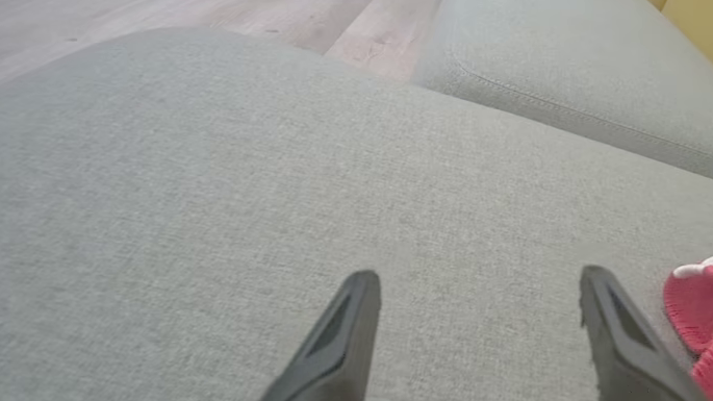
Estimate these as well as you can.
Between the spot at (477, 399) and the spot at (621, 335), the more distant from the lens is the spot at (477, 399).
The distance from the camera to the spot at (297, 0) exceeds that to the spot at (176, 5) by ten inches.
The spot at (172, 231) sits nine inches from the camera.
